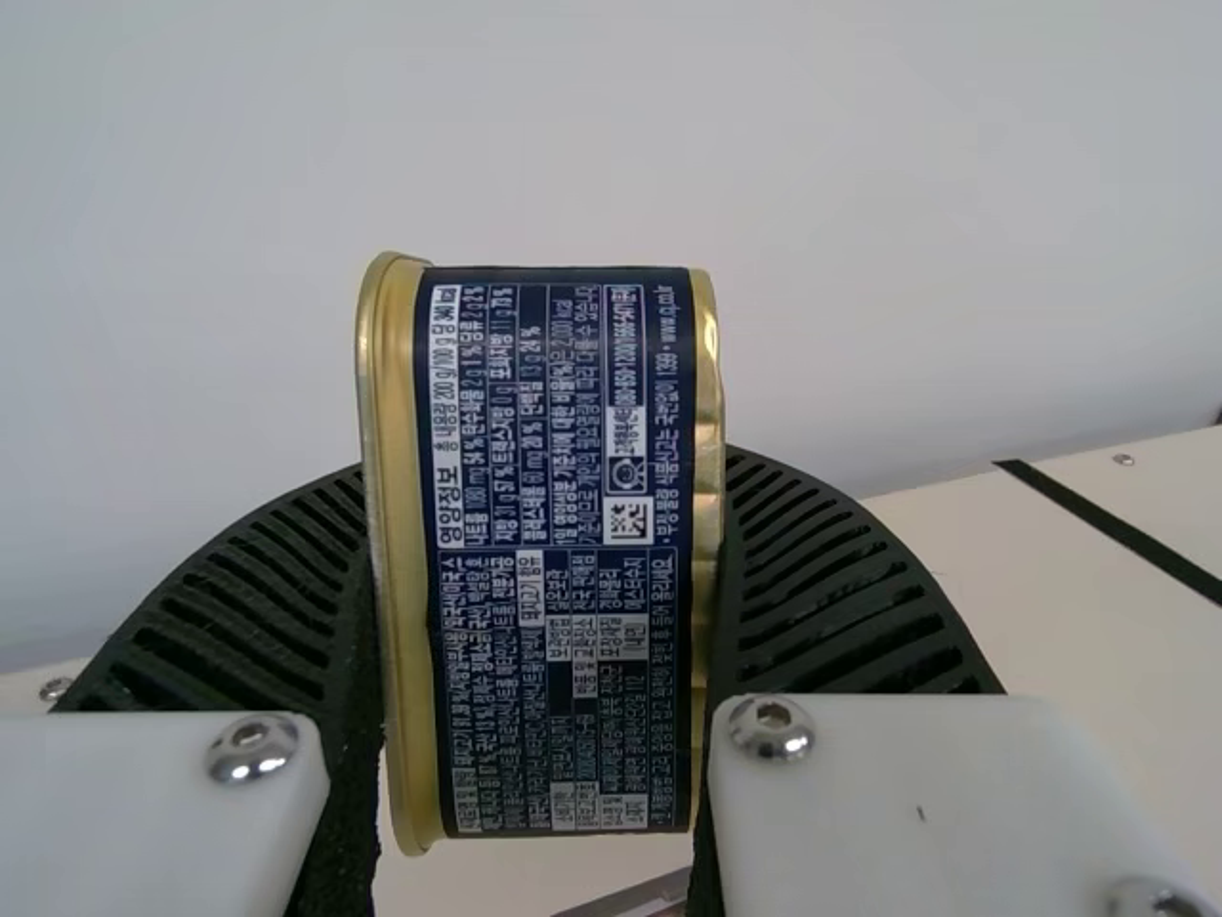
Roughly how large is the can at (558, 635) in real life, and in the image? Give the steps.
Actual size ≈ 8.1 cm
Edge pixels: (530, 268), (574, 834)
Apparent size = √((574 - 530)² + (834 - 268)²) = 568 px
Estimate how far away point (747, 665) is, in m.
0.082
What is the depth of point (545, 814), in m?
0.107
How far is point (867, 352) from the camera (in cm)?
52.3
